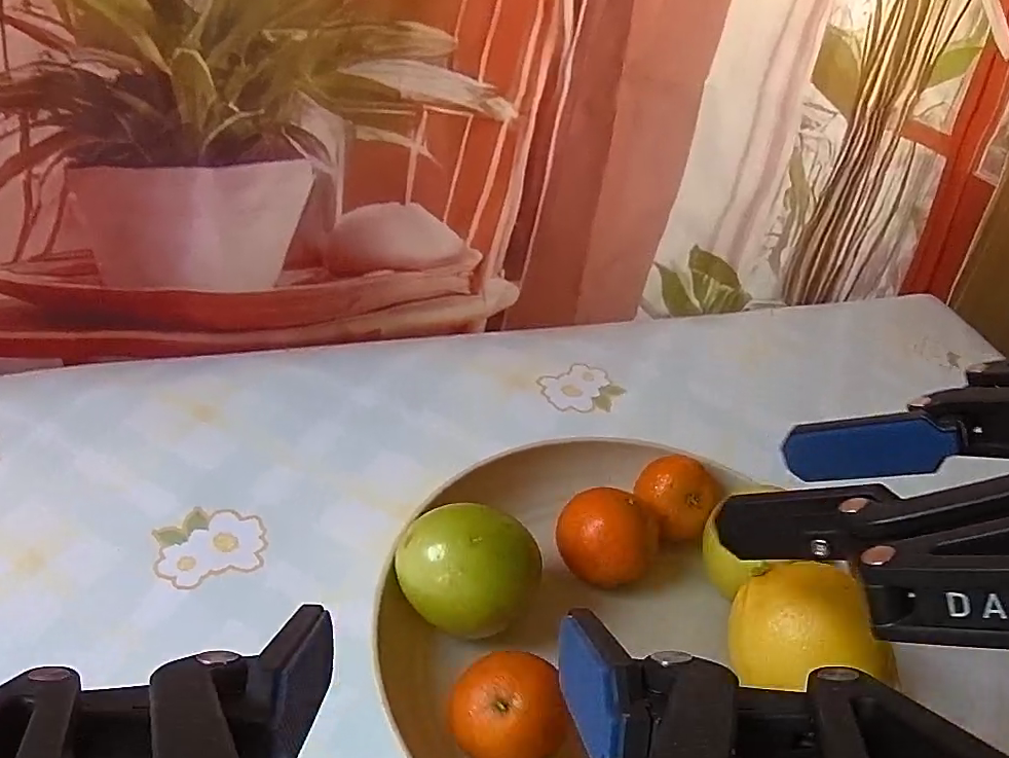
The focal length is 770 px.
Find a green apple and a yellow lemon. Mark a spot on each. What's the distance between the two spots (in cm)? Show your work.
Green apple: at (464, 565), depth ≈ 24.4 cm
Yellow lemon: at (795, 616), depth ≈ 22.8 cm
Gap across the image ≈ 11.0 cm
Depth gap = 24.4 - 22.8 = 1.6 cm
Total distance = √(gap across the image² + depth gap²) = √(11.0² + 1.6²) = 11.1 cm
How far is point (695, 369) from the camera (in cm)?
41.6
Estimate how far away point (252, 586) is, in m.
0.277
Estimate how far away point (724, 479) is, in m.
0.308
